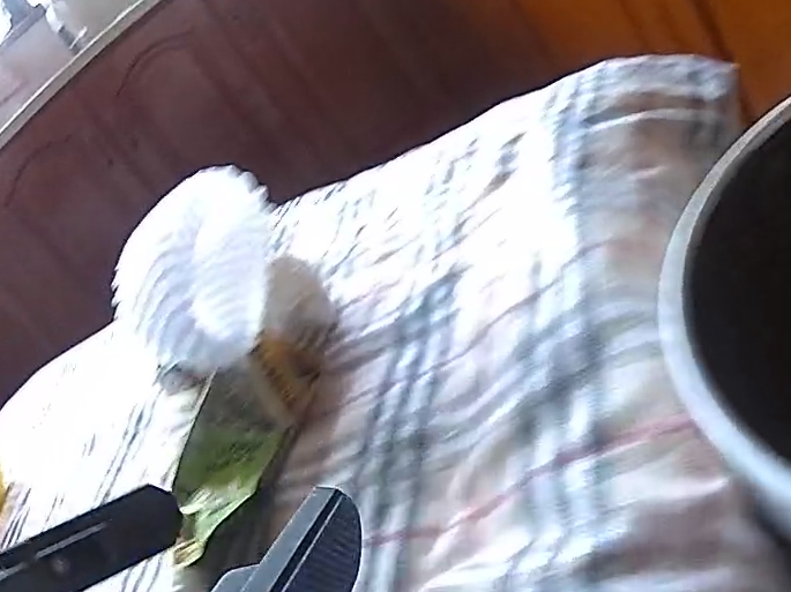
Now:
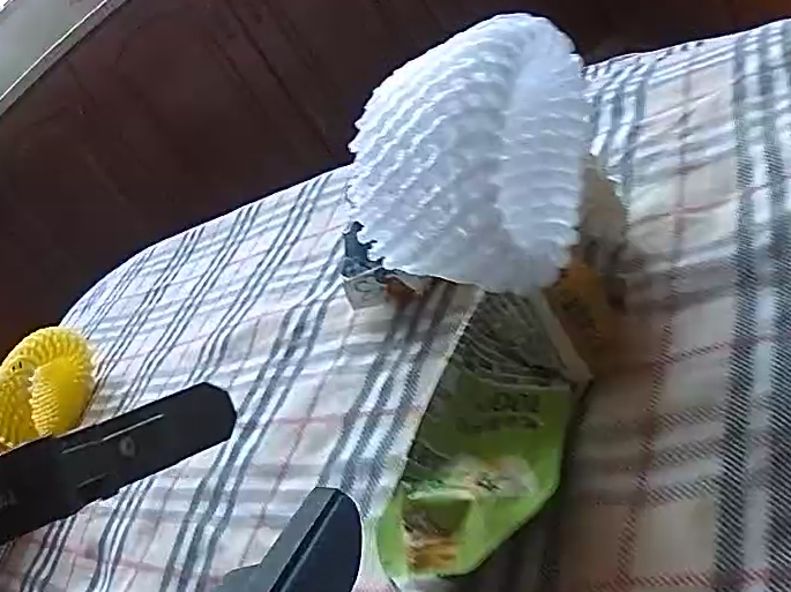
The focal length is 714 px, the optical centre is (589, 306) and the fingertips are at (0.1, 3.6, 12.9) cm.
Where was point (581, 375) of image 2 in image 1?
[289, 423]
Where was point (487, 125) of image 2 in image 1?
[182, 257]
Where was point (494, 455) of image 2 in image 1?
[223, 482]
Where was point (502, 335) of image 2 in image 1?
[234, 400]
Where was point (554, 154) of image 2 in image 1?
[237, 269]
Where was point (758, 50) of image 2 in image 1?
[454, 144]
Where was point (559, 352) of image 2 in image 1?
[269, 408]
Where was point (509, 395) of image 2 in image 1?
[243, 442]
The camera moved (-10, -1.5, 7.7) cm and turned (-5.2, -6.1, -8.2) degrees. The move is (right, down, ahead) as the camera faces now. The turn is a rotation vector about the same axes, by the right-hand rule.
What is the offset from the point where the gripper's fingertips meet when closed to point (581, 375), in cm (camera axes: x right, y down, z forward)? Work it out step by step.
Match in image 1: (289, 423)
Lens distortion: too large to triangulate
Depth ≈ 22.1 cm
Right of the camera = (x - centre x) × depth / focal length = (581 - 589) × 22.1 / 714 = -0.2 cm
Down from the camera = (y - centre y) × depth / focal length = (375 - 306) × 22.1 / 714 = 2.1 cm
From the fingertips = (right, down, depth) - fingertips = (-0.2, 2.1, 22.1) - (0.1, 3.6, 12.9) = (-0.3, -1.5, 9.2) cm
Between the fingers? no
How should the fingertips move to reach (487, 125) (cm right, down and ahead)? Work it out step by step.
Match in image 1: (182, 257)
Lens distortion: too large to triangulate
Depth ≈ 18.4 cm
Right of the camera ≈ -2.7 cm
Down from the camera ≈ -4.8 cm
From the fingertips = (right, down, depth) - fingertips = (-2.7, -4.8, 18.4) - (0.1, 3.6, 12.9) = (-2.8, -8.4, 5.5) cm
Between the fingers? no
